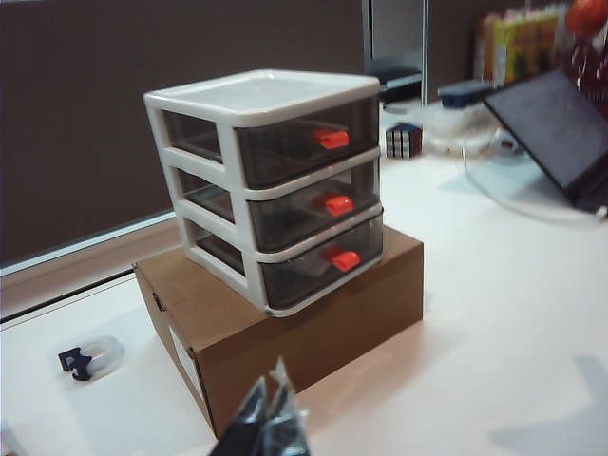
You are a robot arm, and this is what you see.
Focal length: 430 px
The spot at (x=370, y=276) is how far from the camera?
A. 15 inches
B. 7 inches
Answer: A. 15 inches
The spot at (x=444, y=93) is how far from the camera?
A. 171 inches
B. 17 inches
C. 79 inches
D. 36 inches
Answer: D. 36 inches
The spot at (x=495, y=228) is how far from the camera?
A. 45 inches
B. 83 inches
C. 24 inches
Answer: C. 24 inches
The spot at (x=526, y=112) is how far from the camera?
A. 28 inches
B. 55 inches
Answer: A. 28 inches
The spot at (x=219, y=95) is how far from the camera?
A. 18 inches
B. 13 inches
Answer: B. 13 inches
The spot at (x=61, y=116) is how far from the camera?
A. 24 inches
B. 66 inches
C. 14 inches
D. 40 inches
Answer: A. 24 inches
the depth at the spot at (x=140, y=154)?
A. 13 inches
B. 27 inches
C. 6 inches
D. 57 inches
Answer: B. 27 inches
